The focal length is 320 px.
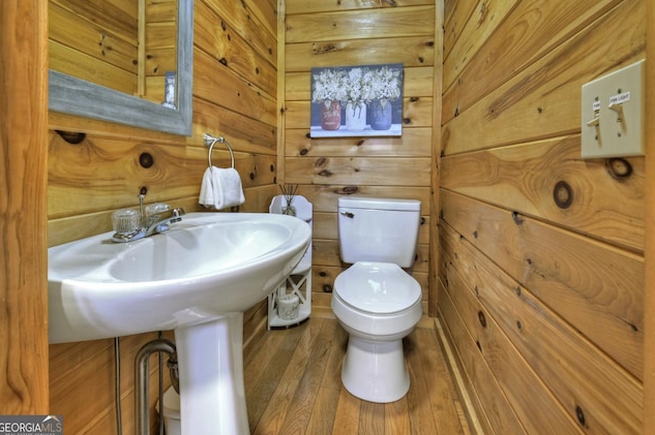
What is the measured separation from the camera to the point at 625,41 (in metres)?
0.49

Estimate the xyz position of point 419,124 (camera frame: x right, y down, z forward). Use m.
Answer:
(0.55, -0.55, 1.93)

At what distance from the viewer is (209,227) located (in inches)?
38.3

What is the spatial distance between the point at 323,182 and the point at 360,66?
723 millimetres

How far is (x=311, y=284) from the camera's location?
2118 millimetres

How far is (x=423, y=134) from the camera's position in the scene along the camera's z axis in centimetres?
193

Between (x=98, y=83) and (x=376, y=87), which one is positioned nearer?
(x=98, y=83)

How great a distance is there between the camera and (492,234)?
106 cm

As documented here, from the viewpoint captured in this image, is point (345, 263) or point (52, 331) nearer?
point (52, 331)

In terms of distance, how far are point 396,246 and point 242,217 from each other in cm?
95

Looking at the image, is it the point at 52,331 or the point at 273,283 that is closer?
the point at 52,331

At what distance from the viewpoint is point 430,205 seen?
196 cm

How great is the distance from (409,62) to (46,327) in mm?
2023

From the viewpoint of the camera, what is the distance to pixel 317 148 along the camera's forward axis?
2031mm

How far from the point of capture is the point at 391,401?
4.43 ft

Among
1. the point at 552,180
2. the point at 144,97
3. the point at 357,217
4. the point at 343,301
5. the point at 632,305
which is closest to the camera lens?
the point at 632,305

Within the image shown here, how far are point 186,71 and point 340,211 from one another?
0.98 metres

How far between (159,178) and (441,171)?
1.47 meters

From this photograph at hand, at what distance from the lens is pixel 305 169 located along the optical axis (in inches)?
81.0

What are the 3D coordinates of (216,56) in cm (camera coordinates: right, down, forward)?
(-46, -67, 134)

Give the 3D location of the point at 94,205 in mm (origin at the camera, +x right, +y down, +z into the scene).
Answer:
(-580, -31, 809)

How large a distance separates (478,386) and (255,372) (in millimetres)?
964

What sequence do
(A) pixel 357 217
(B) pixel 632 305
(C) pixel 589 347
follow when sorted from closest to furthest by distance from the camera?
(B) pixel 632 305 → (C) pixel 589 347 → (A) pixel 357 217
